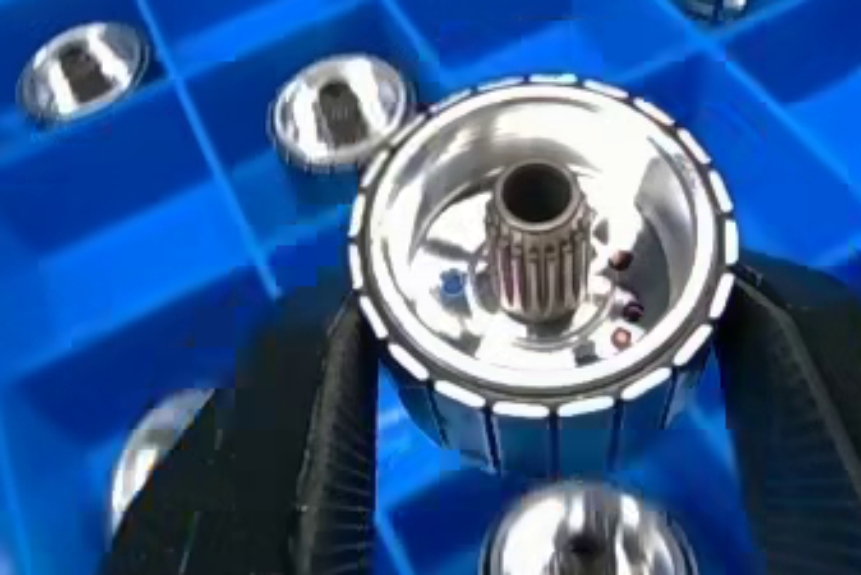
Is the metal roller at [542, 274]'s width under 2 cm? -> no
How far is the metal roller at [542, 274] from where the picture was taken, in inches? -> about 3.7 in
